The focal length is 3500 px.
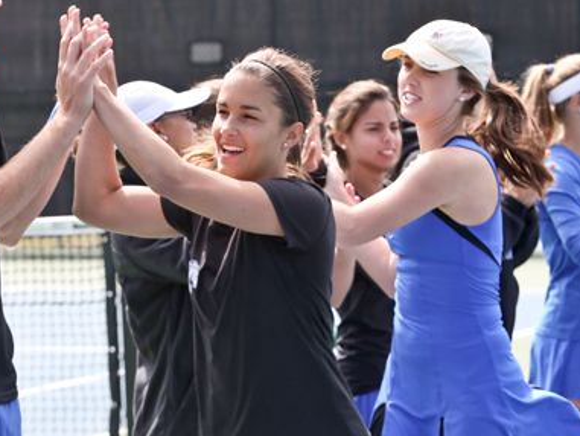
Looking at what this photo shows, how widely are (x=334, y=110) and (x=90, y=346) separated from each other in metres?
13.2

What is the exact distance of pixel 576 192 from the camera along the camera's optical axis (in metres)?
12.5

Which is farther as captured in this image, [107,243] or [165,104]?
[107,243]

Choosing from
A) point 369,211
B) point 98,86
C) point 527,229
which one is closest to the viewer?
point 98,86

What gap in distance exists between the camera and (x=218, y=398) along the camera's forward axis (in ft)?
26.9

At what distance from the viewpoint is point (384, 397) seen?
397 inches

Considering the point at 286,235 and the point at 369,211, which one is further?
the point at 369,211

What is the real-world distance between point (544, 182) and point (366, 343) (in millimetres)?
923

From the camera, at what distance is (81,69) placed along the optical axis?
7.79 m

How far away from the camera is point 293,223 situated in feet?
26.5

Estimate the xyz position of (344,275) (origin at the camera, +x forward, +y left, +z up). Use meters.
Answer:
(10.62, -0.17, -0.17)

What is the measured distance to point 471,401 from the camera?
9755mm

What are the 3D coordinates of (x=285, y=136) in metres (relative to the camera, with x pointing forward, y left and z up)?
(8.45, 0.01, 0.20)

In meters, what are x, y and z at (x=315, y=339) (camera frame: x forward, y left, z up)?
(8.19, -0.06, -0.28)

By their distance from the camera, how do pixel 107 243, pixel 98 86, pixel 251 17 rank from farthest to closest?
pixel 251 17 > pixel 107 243 > pixel 98 86

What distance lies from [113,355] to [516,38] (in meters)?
18.3

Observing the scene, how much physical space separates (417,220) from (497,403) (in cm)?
56

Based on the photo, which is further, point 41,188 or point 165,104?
point 165,104

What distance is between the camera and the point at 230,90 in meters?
8.35

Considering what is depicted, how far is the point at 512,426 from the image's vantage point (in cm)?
981

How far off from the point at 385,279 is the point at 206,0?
24212mm

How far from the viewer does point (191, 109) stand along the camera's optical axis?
1062cm

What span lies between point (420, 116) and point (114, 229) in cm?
137
